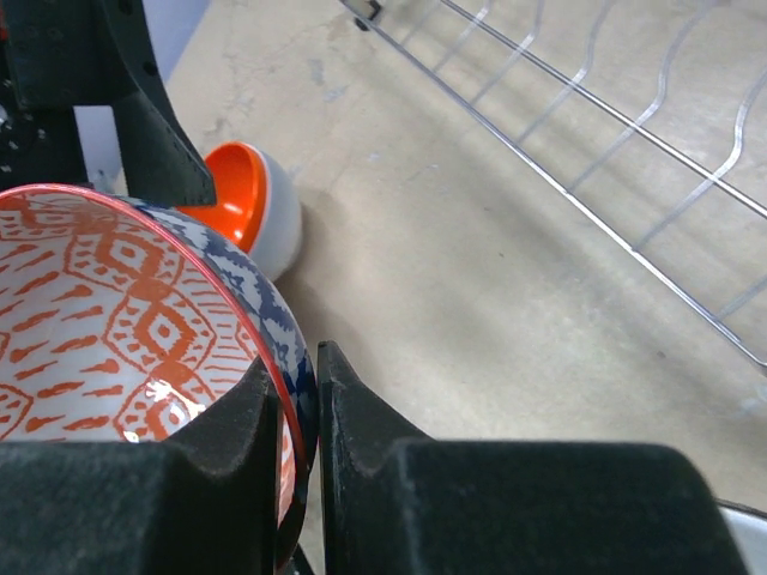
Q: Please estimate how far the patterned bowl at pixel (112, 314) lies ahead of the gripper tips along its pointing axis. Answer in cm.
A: 2.1 cm.
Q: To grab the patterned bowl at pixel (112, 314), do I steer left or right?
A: My answer: left.
